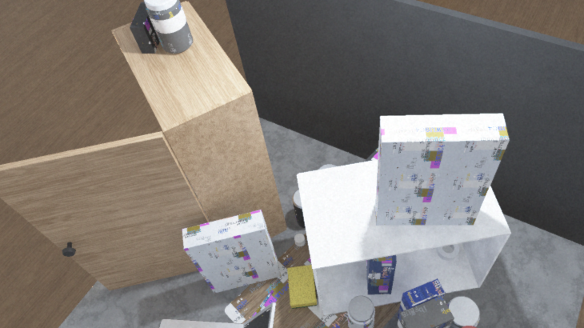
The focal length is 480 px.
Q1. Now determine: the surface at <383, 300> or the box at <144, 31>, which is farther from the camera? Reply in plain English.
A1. Between the surface at <383, 300> and the box at <144, 31>, the one lying at greater depth is the surface at <383, 300>.

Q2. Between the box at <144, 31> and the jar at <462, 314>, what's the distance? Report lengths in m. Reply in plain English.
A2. A string stretched from the box at <144, 31> to the jar at <462, 314> would measure 0.93 metres.

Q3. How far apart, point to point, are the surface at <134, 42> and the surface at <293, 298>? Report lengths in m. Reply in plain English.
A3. A string stretched from the surface at <134, 42> to the surface at <293, 298> would measure 0.72 metres.

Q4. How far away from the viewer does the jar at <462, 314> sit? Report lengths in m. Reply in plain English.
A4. The camera sees the jar at <462, 314> at a depth of 1.09 metres.

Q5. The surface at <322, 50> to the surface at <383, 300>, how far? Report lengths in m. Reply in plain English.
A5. The segment joining the surface at <322, 50> and the surface at <383, 300> has a length of 0.70 metres.

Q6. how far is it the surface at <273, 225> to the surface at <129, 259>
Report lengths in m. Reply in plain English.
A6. A string stretched from the surface at <273, 225> to the surface at <129, 259> would measure 0.38 metres.

